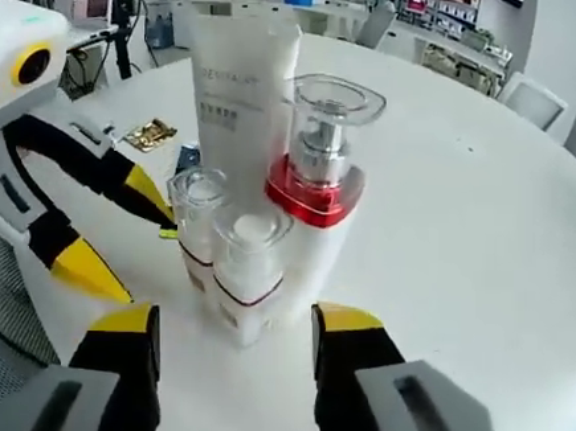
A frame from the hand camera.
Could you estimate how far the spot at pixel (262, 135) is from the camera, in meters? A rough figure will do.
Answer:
It's about 0.12 m away.
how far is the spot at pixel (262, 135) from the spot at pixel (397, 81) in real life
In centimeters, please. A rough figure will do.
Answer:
68 cm
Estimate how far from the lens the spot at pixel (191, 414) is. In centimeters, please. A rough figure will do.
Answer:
It's about 14 cm away.
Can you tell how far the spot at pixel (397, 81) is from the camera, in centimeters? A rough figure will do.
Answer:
Depth: 64 cm.
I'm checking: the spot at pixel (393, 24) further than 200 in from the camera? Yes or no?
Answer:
No
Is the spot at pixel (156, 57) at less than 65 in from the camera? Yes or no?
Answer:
No
